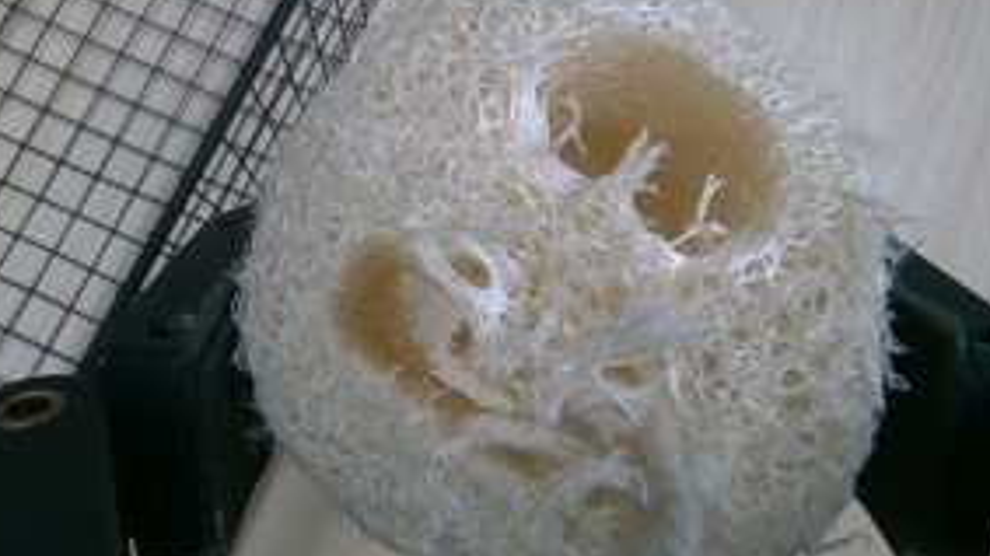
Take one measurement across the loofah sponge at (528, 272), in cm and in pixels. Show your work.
True size ≈ 5.8 cm
Endpoints: (265, 202), (883, 367)
Size in pixels = √((883 - 265)² + (367 - 202)²) = 640 px
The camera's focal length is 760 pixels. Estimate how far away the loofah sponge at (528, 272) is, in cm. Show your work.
Distance = focal length · true size / size in pixels = 760 · 5.8 / 640 = 6.9 cm
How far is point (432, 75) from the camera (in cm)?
7.0
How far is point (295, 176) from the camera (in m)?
0.070
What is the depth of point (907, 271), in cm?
8.0
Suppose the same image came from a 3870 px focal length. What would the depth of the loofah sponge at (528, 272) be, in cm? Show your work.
Distance = focal length · true size / size in pixels = 3870 · 5.8 / 640 = 35.1 cm
